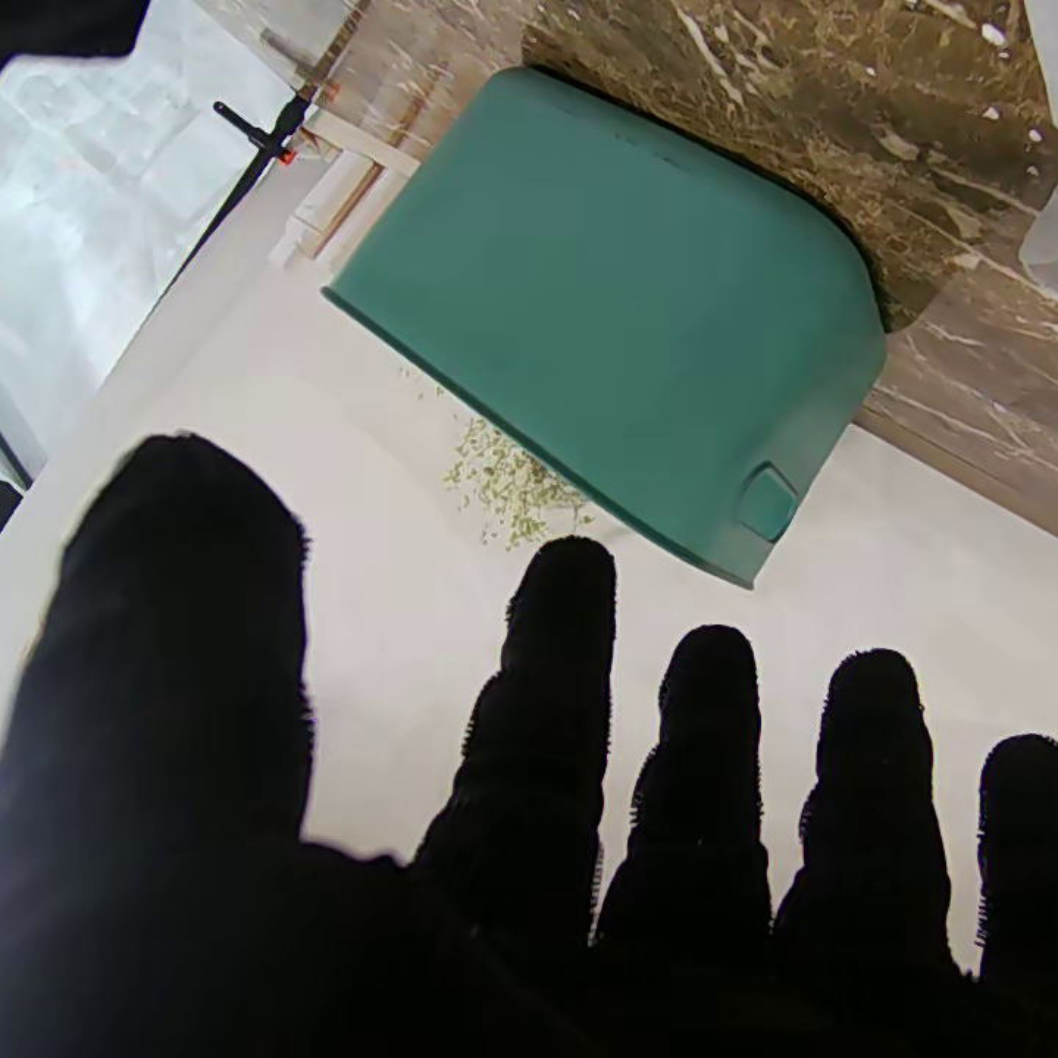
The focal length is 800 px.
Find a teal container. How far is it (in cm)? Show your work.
Pixel: (606, 281)
Endpoints: (529, 449), (743, 167)
Size in the image = sqrt((743 - 529)^2 + (449 - 167)^2) = 354 px
True size ≈ 14.2 cm
Depth = focal length * true size / size in the image = 800 * 14.2 / 354 = 32.1 cm
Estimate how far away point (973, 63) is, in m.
0.200
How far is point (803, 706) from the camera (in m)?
0.630
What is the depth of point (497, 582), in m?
0.780
